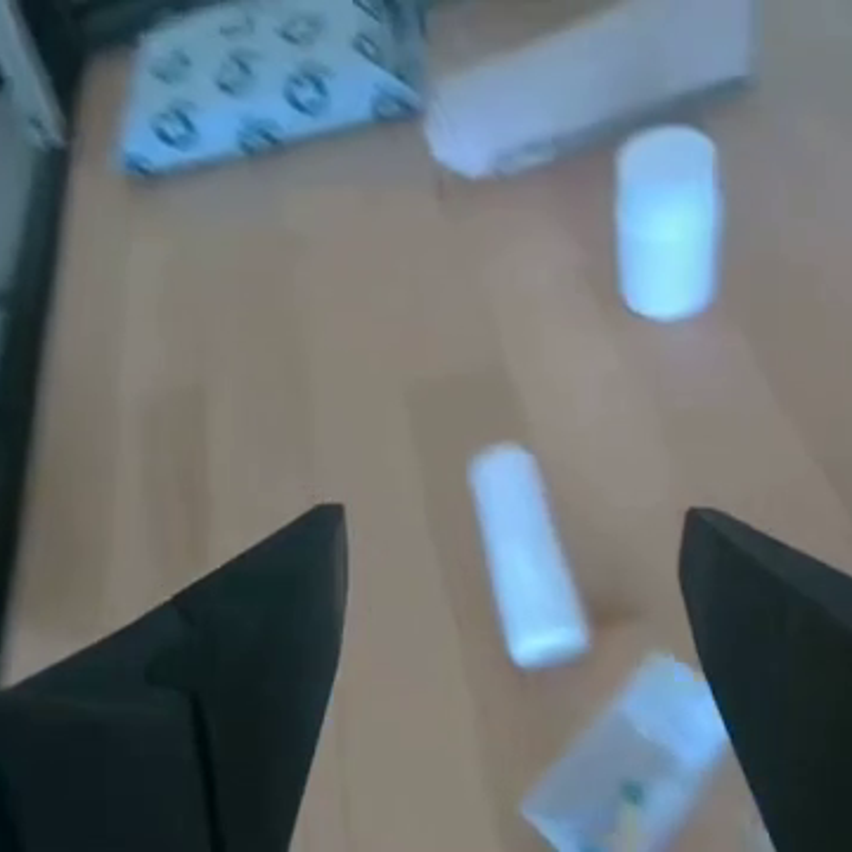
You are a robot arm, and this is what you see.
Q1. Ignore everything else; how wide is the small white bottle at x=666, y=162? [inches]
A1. 1.5 in.

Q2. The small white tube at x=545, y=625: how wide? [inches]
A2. 1.0 in.

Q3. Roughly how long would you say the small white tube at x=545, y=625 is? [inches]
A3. 3.1 in.

